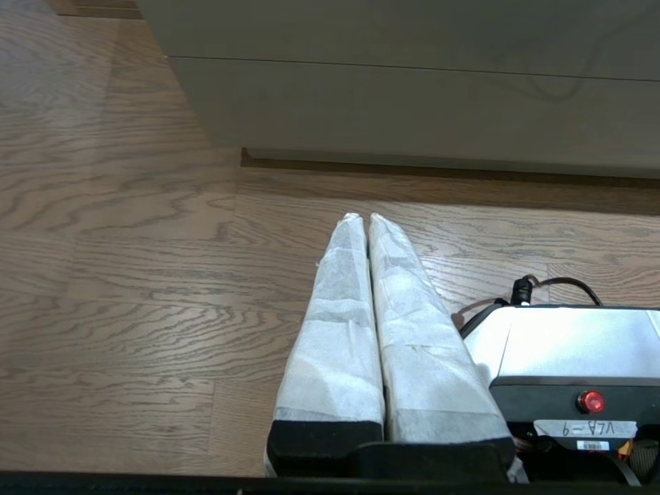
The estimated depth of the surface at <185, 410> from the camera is 816 millimetres.
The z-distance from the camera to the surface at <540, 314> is 614 millimetres.
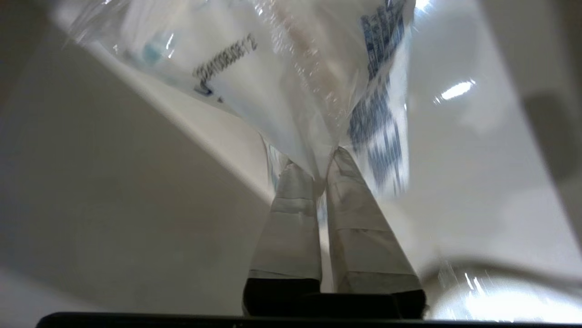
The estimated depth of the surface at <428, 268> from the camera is 355 millimetres.
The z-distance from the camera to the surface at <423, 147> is 248 millimetres.
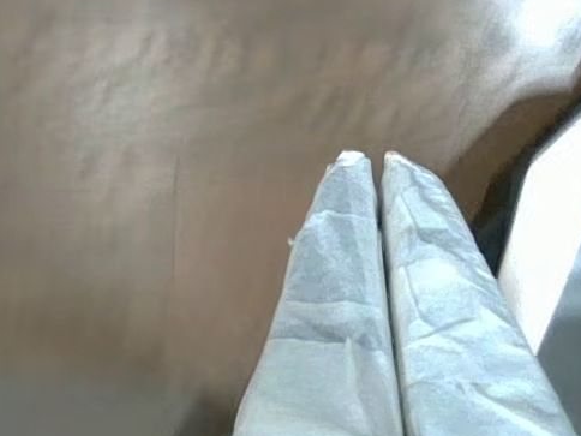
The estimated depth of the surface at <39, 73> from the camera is 871 millimetres.
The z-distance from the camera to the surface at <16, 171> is 886 millimetres.
